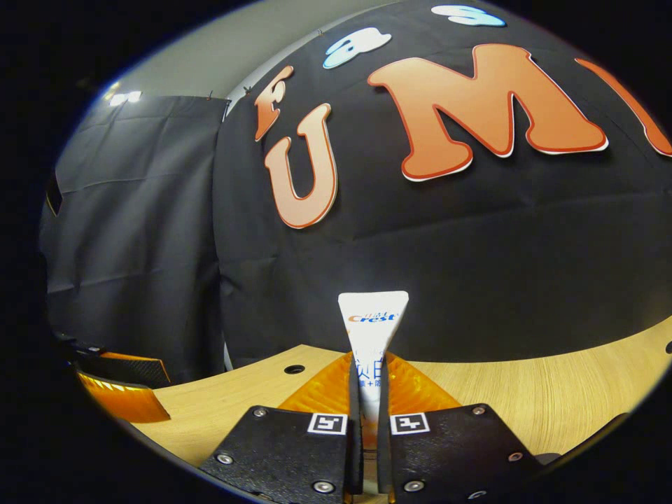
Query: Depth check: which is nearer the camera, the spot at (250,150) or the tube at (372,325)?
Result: The tube at (372,325)
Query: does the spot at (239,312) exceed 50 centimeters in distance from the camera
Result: Yes
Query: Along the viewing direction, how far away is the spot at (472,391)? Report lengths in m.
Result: 0.238 meters
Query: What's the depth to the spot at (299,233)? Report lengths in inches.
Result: 22.2 inches
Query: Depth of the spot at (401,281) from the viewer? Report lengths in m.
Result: 0.389 meters
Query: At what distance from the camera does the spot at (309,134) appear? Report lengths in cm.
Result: 48.1 centimeters
